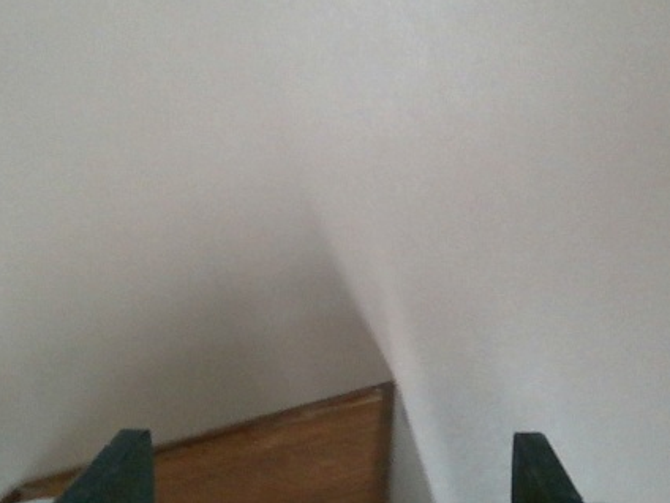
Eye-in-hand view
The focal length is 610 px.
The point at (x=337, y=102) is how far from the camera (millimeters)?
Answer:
476 millimetres or so.
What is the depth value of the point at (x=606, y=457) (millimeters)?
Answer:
Maybe 495 millimetres.
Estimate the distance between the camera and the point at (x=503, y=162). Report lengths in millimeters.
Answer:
468 millimetres.
